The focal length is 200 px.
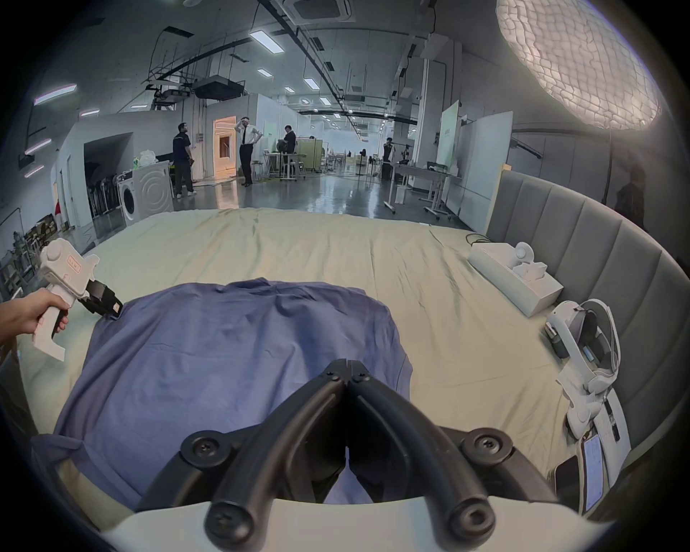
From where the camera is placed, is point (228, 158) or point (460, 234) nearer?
point (460, 234)

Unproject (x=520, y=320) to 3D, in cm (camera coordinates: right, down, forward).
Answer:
(41.7, 10.5, 36.2)

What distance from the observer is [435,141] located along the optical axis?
438.1cm

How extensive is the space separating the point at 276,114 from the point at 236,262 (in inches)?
306.08

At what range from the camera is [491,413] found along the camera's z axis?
19.7 centimetres

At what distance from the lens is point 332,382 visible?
80 mm

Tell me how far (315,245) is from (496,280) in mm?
528

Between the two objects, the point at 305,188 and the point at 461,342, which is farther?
the point at 305,188

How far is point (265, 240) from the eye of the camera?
0.584 meters

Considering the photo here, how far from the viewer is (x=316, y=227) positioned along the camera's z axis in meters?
0.707

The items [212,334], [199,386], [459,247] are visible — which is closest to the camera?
[199,386]

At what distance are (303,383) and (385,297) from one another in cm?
23.7

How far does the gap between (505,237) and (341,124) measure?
687.1cm

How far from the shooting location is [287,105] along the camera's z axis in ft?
17.419

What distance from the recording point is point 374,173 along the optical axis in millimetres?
5750

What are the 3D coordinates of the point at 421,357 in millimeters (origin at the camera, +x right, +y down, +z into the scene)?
(119, 126, 288)

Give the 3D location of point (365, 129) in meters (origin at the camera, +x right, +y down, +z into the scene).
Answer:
(0.677, -4.774, 5.548)

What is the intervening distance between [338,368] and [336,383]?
0.042 ft

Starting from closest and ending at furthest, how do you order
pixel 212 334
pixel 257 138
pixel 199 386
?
pixel 199 386 < pixel 212 334 < pixel 257 138

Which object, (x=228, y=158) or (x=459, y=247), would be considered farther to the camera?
(x=228, y=158)

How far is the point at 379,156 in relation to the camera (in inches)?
221.87

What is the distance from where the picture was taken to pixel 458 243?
717 mm

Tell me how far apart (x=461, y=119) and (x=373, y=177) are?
10.780 ft
